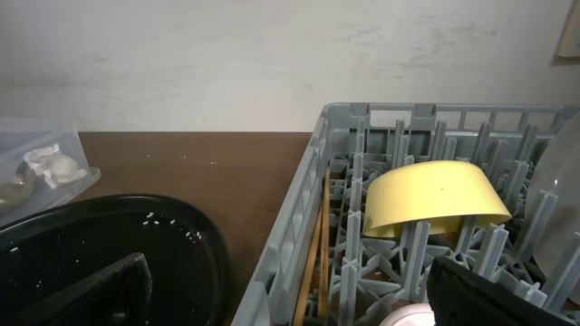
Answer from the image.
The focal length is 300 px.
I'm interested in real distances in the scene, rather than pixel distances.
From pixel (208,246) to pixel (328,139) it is 9.1 inches.
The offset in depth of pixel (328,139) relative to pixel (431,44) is -2.7 inches.
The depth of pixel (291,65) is 22.8 inches.
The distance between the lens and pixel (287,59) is 22.6 inches.
